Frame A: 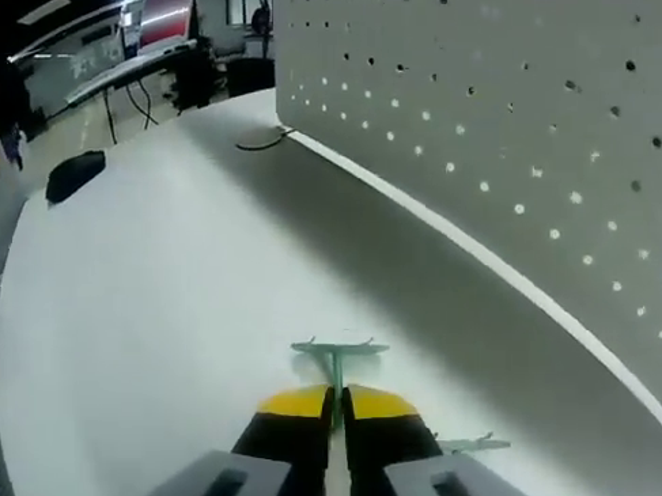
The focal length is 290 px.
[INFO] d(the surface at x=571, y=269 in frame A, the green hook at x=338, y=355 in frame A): 14.1 centimeters
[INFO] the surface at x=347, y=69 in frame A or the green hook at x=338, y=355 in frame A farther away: The surface at x=347, y=69 in frame A
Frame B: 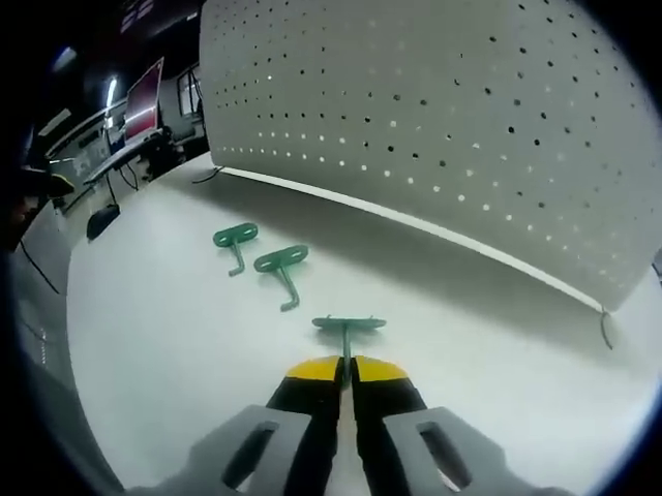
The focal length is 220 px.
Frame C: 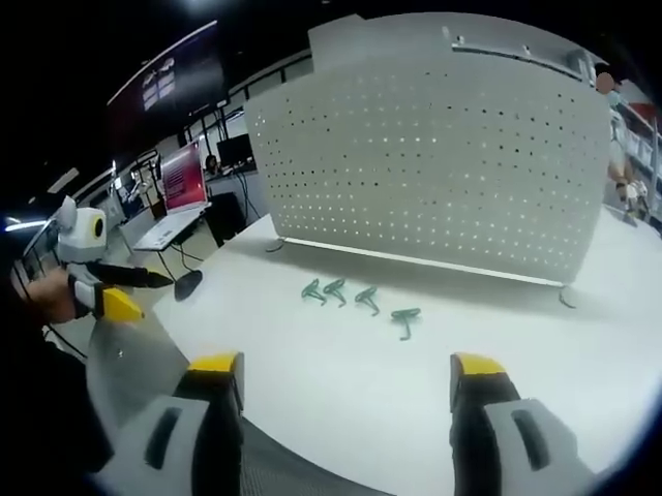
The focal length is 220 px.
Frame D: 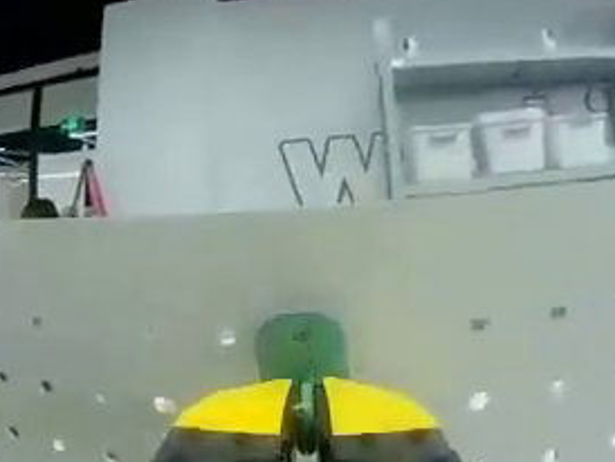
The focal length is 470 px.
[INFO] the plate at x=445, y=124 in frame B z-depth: 14.6 centimeters
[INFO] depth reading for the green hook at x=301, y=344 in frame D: 13.5 centimeters
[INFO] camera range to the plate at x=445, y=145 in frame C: 26.9 centimeters
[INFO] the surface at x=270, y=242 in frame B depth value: 20.0 centimeters
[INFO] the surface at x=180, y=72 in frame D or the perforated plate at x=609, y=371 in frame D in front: The perforated plate at x=609, y=371 in frame D
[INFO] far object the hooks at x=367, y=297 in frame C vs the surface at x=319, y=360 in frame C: The hooks at x=367, y=297 in frame C
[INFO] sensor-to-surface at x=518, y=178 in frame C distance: 23.5 centimeters
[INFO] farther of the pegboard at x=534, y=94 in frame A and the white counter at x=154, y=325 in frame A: The white counter
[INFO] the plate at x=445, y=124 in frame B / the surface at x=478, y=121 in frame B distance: 3.0 centimeters
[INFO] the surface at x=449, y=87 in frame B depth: 12.3 centimeters
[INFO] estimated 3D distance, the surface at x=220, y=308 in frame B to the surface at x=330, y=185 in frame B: 17.9 centimeters
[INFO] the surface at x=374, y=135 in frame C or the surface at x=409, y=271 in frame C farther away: The surface at x=409, y=271 in frame C
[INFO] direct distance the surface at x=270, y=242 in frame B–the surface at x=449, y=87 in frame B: 21.2 centimeters
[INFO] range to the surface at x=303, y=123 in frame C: 35.2 centimeters
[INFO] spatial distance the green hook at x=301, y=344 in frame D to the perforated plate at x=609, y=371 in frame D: 10.0 centimeters
